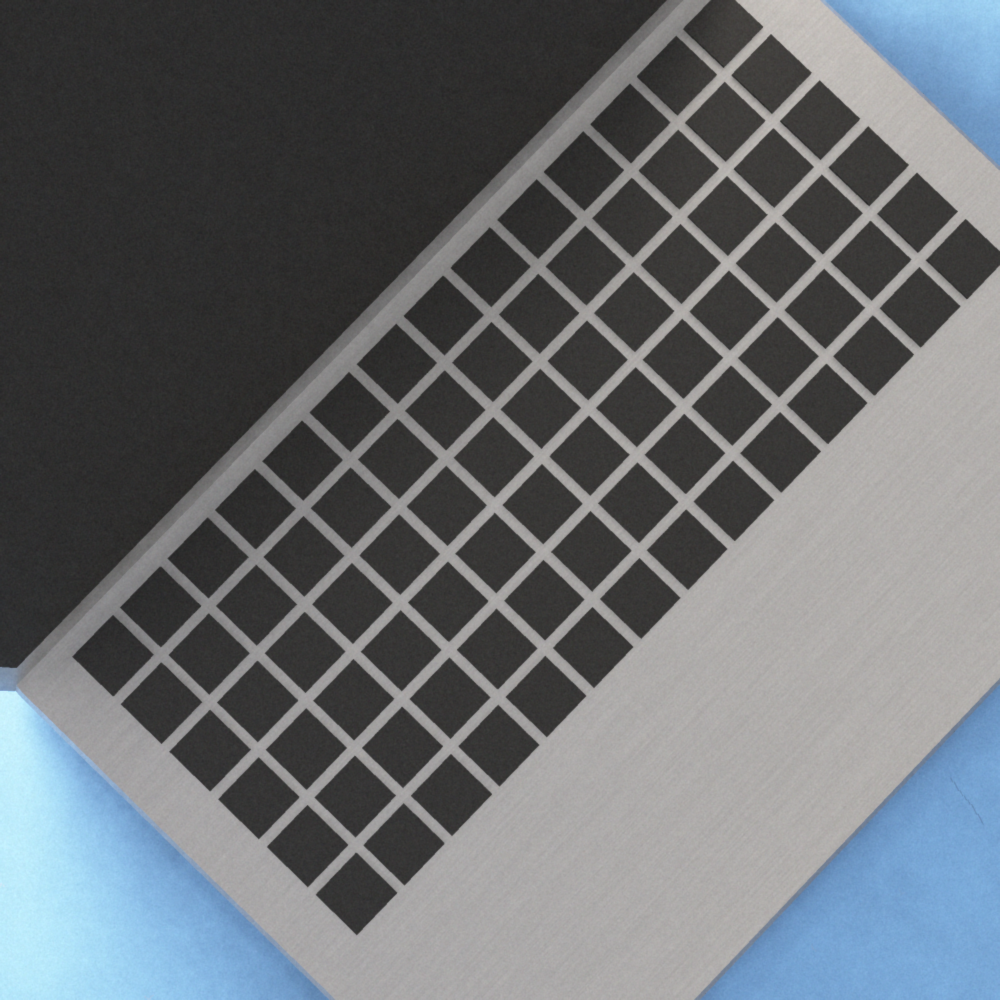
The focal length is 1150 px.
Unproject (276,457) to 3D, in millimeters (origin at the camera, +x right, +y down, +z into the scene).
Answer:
(-63, -12, 322)

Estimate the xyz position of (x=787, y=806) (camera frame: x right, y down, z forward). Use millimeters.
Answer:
(80, 86, 321)

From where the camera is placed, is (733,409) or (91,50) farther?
(733,409)

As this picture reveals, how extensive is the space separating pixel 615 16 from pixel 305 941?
10.42 inches

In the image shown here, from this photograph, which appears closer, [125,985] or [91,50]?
[91,50]

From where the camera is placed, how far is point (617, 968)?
1.048 ft

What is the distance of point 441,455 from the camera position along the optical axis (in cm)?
32.3

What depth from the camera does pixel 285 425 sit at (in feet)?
1.06

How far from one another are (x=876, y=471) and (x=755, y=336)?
0.167 feet

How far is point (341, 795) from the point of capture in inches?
12.59

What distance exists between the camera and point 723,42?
1.068 feet

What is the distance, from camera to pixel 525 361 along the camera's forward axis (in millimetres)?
323

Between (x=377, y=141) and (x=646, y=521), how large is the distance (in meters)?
0.13

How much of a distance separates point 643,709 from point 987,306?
15.0 cm

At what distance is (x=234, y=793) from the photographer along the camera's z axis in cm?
32.0

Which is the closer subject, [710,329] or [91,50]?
[91,50]

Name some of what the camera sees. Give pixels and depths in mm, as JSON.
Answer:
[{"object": "laptop", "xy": [494, 462], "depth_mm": 322}]

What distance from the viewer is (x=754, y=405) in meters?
0.32
